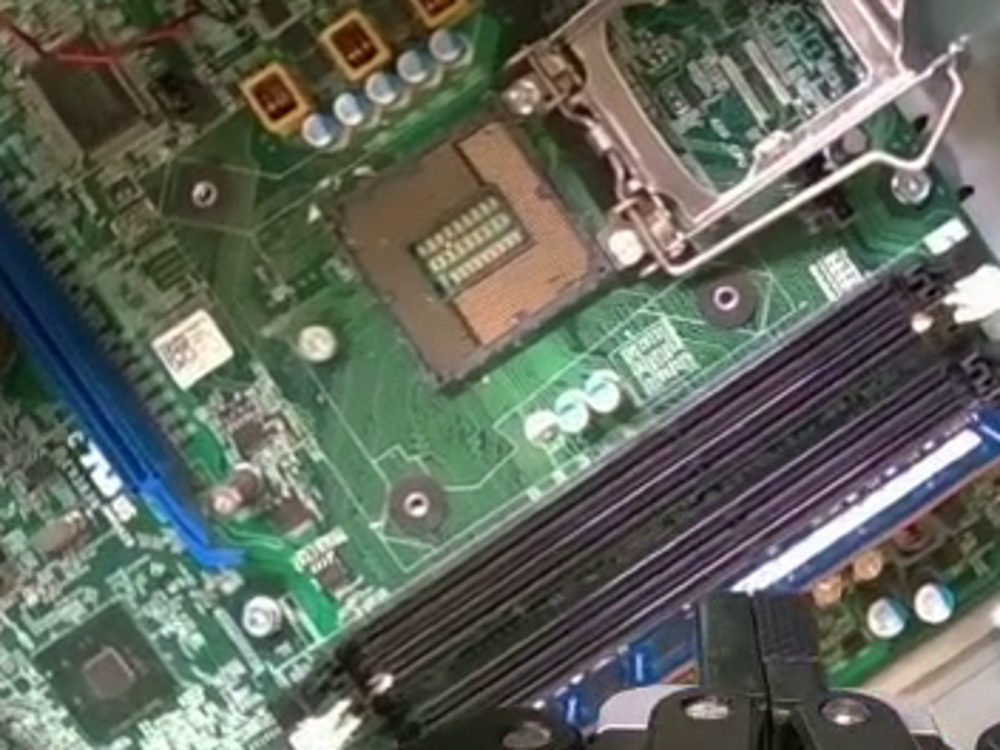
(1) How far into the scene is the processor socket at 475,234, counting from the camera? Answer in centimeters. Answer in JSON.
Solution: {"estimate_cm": 22.3}
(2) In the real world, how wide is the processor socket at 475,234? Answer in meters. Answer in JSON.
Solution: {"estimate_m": 0.039}
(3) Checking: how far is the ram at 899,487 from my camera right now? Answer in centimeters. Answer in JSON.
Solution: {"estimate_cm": 20.5}
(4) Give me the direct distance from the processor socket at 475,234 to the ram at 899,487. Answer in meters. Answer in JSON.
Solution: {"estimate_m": 0.095}
